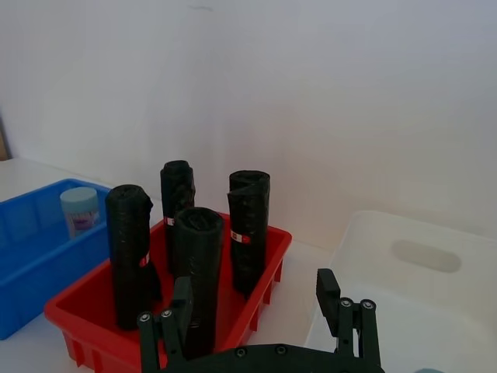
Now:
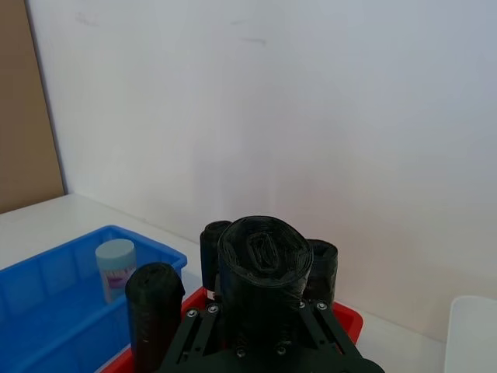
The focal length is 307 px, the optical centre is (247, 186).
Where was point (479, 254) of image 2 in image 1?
[374, 185]
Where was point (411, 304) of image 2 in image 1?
[329, 230]
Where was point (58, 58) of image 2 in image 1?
out of view
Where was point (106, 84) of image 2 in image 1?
[53, 43]
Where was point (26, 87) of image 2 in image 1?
out of view
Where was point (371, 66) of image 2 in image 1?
[298, 37]
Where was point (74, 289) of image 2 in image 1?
[37, 236]
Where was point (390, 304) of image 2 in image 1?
[314, 232]
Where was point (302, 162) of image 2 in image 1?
[244, 118]
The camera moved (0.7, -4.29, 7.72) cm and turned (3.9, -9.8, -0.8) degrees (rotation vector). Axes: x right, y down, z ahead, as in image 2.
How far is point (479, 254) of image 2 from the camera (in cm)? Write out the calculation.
Same point in image 1: (374, 185)
Lens distortion: small
Corrected for the turn = (374, 185) rotated by (-3.9, 9.8, 0.8) degrees = (441, 209)
Shift in y = 209 - 254 = -45 px
Pixels from centre = 209 - 186 = 23 px
Depth = (focal length * move down - pixels from centre * move ahead) / shift = (307 * (-4.29) - 23 * 7.72) / (-45) = (-1317.03 - 177.56) / (-45) = -1494.59 / (-45) = 33.2 cm
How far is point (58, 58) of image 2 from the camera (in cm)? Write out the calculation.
Same point in image 1: out of view, so can't triangulate
Estimated depth ~ 65.6 cm
